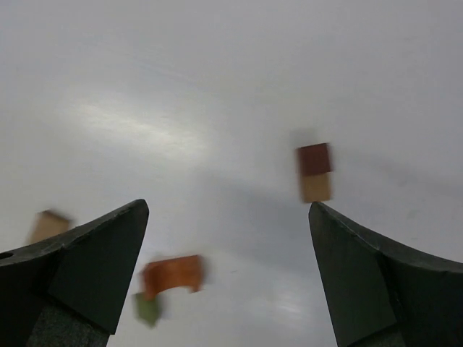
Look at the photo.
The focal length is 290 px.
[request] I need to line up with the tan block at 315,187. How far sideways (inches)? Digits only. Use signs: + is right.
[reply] +3.4
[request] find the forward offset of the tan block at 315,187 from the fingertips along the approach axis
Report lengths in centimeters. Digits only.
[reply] 9.8
